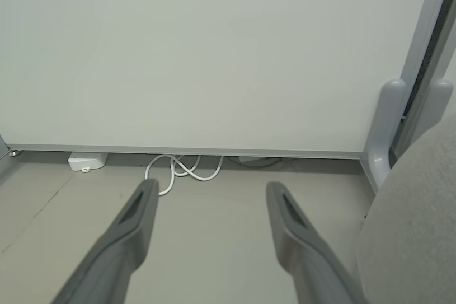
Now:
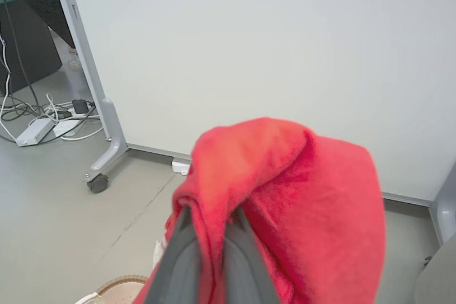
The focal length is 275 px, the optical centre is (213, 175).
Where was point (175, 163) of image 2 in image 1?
[73, 159]
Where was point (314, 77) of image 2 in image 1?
[202, 17]
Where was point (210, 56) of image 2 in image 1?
[72, 8]
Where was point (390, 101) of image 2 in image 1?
[295, 35]
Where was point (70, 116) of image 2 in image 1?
out of view
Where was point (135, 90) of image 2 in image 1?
out of view
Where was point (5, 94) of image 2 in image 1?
out of view
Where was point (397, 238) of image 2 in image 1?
[332, 200]
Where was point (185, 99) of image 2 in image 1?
[58, 72]
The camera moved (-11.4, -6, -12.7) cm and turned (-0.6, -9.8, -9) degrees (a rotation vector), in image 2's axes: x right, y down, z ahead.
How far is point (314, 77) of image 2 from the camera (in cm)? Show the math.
In image 1: (202, 17)
Lens distortion: small
With the camera's turn undone = (202, 17) rotated by (0.6, 9.8, 9) degrees = (275, 15)
Shift in y = 15 - 77 = -62 px
Pixels from centre = 15 - 175 = -160 px
Depth = (focal length * move down - pixels from centre * move ahead) / shift = (275 * (-6) - (-160) * (-12.7)) / (-62) = (-1650 - 2032) / (-62) = -3682 / (-62) = 59.4 cm
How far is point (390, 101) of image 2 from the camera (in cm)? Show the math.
In image 1: (295, 35)
Lens distortion: small
With the camera's turn undone = (295, 35) rotated by (0.6, 9.8, 9) degrees = (374, 40)
Shift in y = 40 - 101 = -61 px
Pixels from centre = 40 - 175 = -135 px
Depth = (focal length * move down - pixels from centre * move ahead) / shift = (275 * (-6) - (-135) * (-12.7)) / (-61) = (-1650 - 1714.5) / (-61) = -3364.5 / (-61) = 55.2 cm
